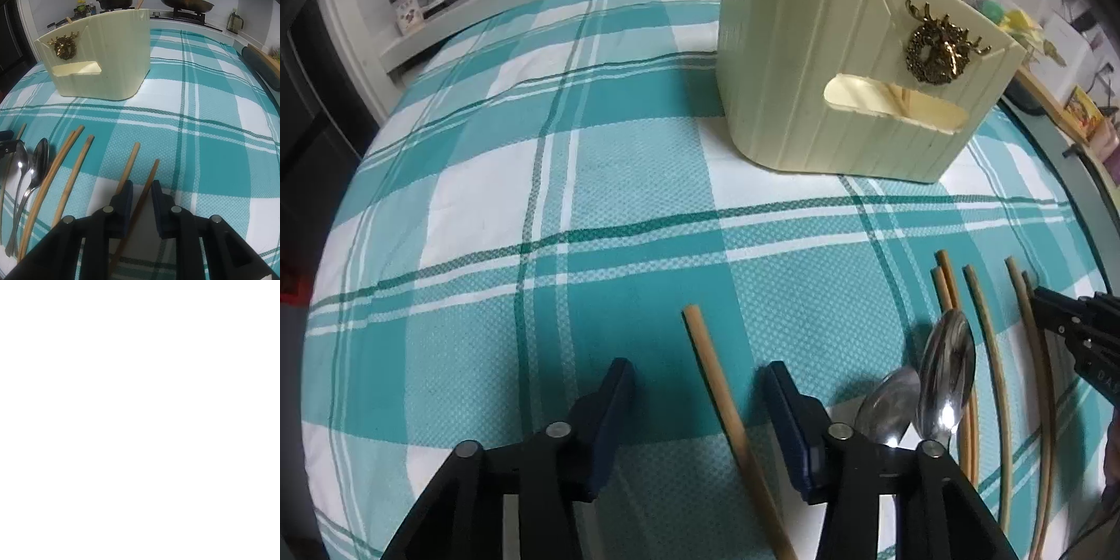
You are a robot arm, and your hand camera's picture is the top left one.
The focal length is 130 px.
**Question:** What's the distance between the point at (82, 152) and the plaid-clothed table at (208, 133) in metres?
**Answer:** 0.150 meters

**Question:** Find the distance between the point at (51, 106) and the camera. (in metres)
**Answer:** 0.194 meters

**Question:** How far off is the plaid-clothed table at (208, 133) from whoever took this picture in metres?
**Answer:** 0.147 meters

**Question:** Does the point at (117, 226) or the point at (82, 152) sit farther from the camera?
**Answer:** the point at (82, 152)

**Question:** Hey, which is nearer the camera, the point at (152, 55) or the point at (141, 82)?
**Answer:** the point at (141, 82)

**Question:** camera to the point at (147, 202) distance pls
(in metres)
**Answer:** 0.113 meters

